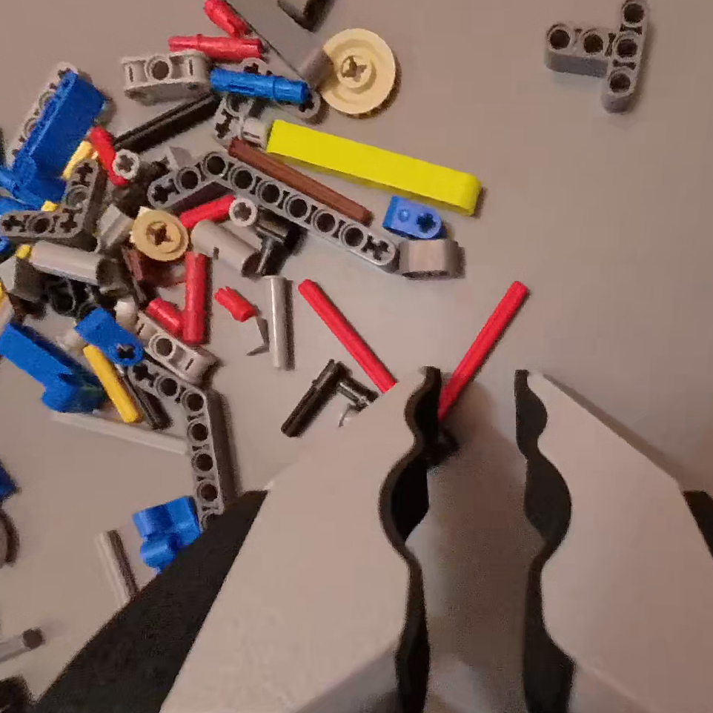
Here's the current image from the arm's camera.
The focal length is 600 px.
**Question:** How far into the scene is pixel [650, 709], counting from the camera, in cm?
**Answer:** about 5.4 centimeters

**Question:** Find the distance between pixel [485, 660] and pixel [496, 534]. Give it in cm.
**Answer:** about 3.5 centimeters

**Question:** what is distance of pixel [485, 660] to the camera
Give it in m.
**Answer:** about 0.148 meters

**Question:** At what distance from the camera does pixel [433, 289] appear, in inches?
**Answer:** about 6.3 inches

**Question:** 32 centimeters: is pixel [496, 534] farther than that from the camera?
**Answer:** nope

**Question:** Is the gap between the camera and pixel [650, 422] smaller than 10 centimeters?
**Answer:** nope

